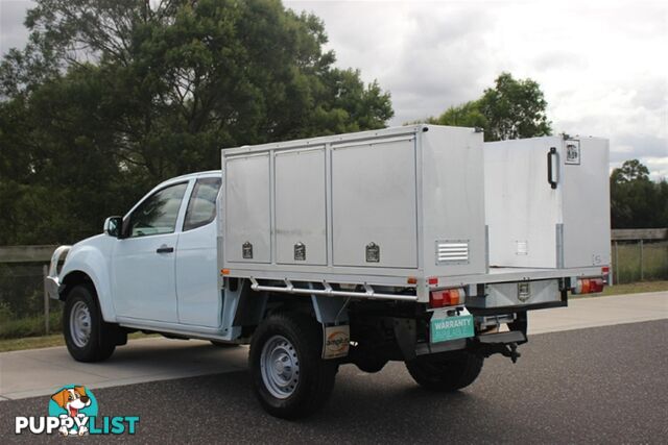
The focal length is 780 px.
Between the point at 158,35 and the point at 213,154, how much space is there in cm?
362

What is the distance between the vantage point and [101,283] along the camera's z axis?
9.14 meters

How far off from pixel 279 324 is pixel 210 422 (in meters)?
1.01

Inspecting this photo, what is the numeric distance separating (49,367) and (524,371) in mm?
5530

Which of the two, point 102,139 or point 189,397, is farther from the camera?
point 102,139

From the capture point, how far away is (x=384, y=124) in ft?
93.2

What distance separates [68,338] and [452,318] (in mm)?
5629

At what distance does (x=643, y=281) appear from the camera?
22.2 meters

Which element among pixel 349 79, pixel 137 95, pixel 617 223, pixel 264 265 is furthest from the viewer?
pixel 617 223

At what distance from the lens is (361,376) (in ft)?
28.7

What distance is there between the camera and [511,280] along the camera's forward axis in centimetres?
640

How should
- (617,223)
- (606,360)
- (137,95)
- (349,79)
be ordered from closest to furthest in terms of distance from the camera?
(606,360)
(137,95)
(349,79)
(617,223)

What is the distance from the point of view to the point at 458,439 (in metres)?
6.16

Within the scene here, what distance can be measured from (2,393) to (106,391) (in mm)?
1048

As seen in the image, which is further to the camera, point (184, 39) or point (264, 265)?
point (184, 39)

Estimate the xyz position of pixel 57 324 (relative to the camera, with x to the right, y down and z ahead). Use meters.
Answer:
(-4.38, 1.62, 12.39)

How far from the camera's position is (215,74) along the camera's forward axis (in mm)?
22391

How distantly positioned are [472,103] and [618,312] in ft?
93.1

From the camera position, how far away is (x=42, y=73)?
77.1ft

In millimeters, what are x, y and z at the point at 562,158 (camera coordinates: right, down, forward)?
(2018, -563, 6906)

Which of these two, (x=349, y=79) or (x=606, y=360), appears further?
(x=349, y=79)

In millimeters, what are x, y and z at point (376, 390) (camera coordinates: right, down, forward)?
(435, 1729, 8031)

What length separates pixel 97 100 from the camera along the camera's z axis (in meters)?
21.8
